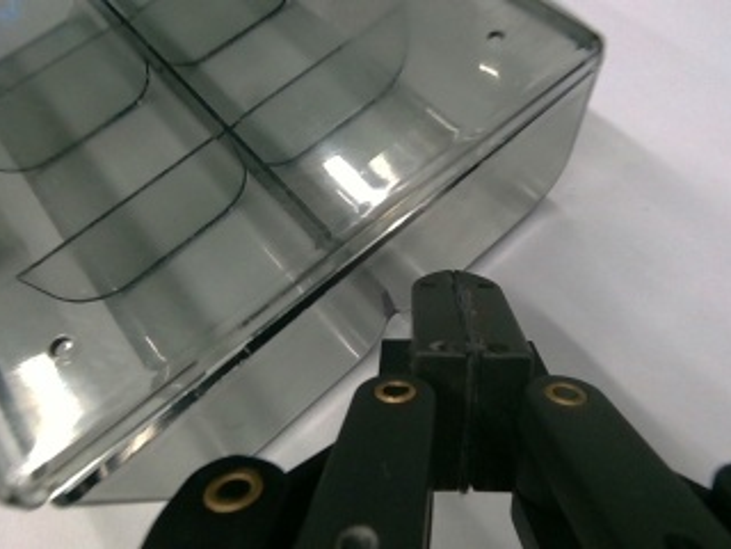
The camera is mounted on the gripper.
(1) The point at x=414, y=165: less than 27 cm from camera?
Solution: Yes.
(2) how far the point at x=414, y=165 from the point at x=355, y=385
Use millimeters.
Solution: ~65 mm.
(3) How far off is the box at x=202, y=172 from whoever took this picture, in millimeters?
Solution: ~158 mm.
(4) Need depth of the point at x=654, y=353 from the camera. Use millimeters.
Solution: ~113 mm.
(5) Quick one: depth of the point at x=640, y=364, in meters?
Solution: ~0.112 m.
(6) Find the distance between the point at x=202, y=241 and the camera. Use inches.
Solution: ~5.8 in.
